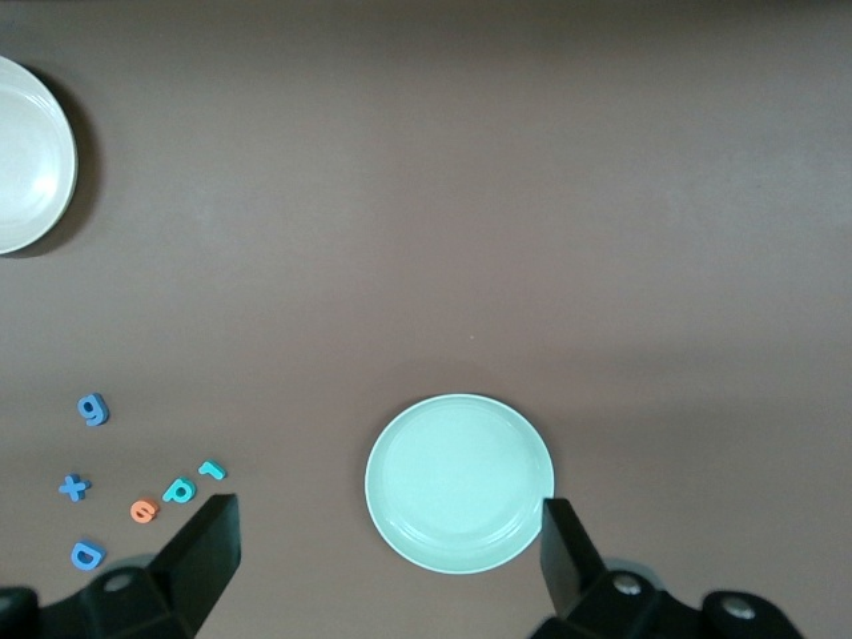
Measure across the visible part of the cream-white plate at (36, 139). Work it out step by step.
True size ≈ 15.5 cm
Edges: (38, 80), (38, 238)
Apparent size = 238 - 80 = 158 px
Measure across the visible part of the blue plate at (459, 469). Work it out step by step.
True size ≈ 19.8 cm
Edges: (428, 567), (488, 398)
Apparent size = √((488 - 428)² + (567 - 398)²) = 179 px
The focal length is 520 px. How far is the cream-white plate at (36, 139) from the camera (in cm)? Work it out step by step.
Depth = focal length · true size / apparent size = 520 · 15.5 / 158 = 51.0 cm
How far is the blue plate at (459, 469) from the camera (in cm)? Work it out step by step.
Depth = focal length · true size / apparent size = 520 · 19.8 / 179 = 57.5 cm
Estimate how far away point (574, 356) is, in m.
0.546
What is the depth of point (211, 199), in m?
0.534
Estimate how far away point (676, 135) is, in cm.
51.8
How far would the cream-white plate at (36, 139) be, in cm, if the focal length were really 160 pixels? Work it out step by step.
Depth = focal length · true size / apparent size = 160 · 15.5 / 158 = 15.7 cm
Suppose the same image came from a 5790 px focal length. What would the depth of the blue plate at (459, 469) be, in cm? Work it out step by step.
Depth = focal length · true size / apparent size = 5790 · 19.8 / 179 = 640.5 cm
